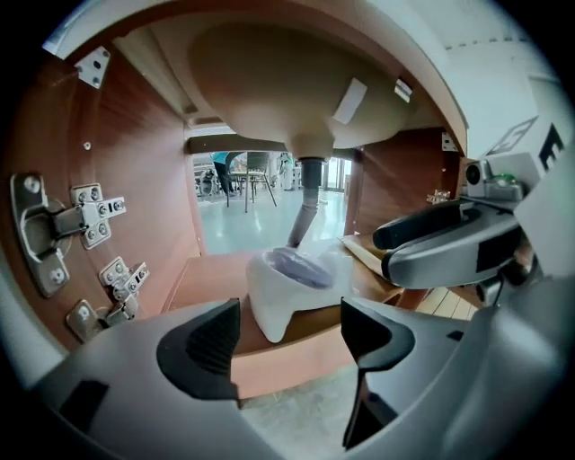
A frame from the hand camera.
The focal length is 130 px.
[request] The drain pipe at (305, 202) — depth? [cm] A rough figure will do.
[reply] 26 cm
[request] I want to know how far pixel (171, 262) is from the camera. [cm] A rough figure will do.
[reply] 19 cm
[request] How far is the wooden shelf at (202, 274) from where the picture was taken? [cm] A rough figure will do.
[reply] 22 cm
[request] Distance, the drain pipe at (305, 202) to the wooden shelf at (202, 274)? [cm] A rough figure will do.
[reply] 24 cm
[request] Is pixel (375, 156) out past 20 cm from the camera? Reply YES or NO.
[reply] YES
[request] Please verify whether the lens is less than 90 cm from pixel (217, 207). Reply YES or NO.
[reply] NO
